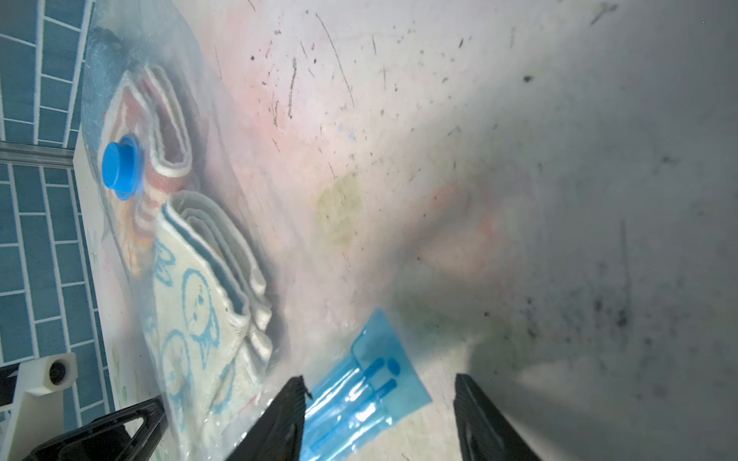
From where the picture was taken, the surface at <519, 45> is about 8.2 cm away.
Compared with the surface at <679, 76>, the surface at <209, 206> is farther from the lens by 13.3 cm.
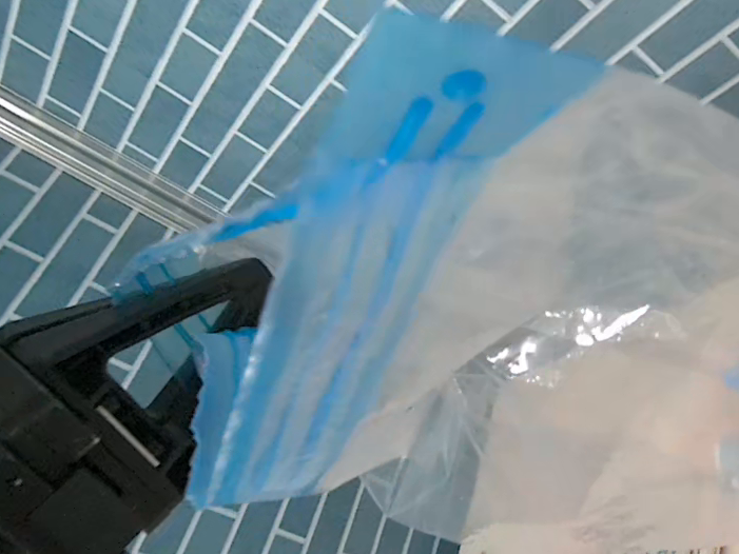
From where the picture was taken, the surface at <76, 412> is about 24.0 cm away.
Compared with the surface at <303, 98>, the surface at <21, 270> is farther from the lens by 12.6 cm.
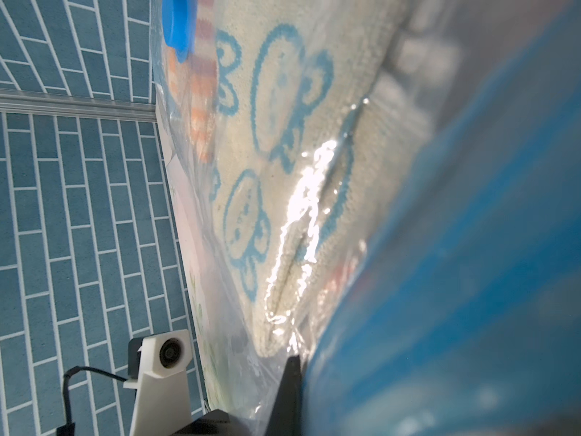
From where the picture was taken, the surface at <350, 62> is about 7.6 cm away.
